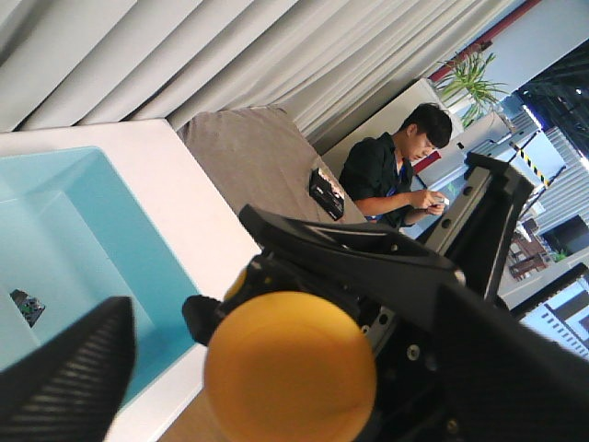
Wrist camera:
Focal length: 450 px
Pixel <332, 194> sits 1.608 meters from the camera.
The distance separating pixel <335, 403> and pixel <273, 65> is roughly 1.155 meters.
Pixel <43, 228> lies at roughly 0.626 meters from the camera.
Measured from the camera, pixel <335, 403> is 0.089 meters away.
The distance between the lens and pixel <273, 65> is 1.175 meters.
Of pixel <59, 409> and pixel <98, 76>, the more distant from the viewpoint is pixel <98, 76>.
